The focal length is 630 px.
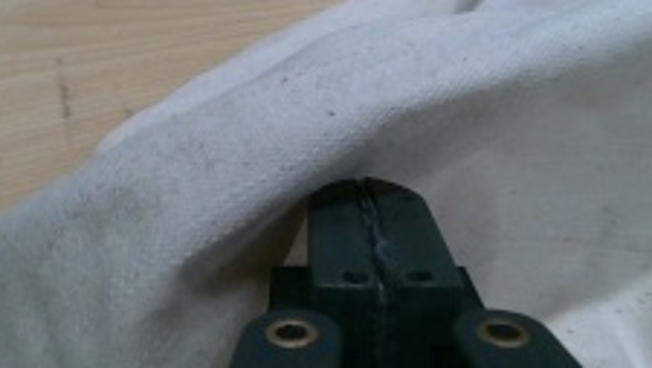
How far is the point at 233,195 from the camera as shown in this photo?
102mm

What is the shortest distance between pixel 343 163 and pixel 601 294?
0.374 ft

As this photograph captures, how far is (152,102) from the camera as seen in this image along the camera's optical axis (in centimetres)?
21.6

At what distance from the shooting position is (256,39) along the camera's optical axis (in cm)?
23.5

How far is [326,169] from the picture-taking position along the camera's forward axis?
11.0 centimetres

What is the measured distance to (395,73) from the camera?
0.358 ft

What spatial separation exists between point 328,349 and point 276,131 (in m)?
0.045

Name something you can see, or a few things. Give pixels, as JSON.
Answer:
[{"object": "fabric", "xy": [552, 79]}]

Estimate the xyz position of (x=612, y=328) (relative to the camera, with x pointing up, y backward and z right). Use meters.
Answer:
(-0.042, -0.185, 0.083)

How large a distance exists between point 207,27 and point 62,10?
2.28 inches

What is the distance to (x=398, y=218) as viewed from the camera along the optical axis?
100 mm

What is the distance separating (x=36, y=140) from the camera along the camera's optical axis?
0.674 ft

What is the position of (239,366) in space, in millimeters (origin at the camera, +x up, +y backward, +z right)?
(-20, -67, -9)

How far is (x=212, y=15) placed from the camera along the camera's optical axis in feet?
0.792

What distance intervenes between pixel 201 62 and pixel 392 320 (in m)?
0.168
